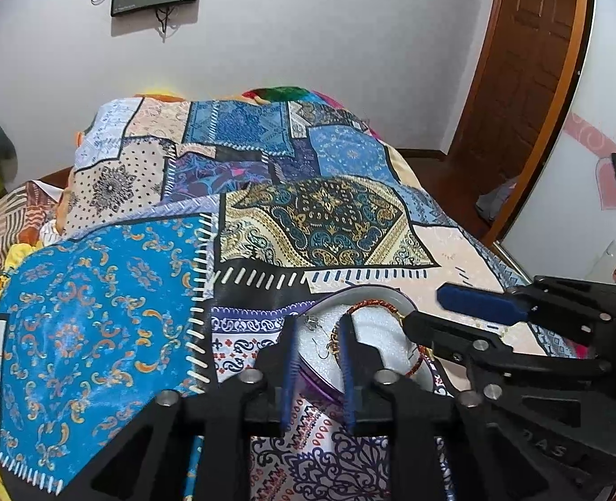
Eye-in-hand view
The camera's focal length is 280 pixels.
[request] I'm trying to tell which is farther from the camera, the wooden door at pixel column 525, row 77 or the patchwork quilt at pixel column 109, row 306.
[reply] wooden door
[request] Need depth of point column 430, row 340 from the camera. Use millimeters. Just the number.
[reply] 126
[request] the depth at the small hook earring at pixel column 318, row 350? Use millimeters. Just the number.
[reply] 159
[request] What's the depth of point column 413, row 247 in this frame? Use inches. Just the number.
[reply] 12.0
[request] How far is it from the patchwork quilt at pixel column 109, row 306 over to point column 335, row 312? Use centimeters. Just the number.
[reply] 18.0
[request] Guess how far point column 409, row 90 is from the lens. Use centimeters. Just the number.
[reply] 154.2
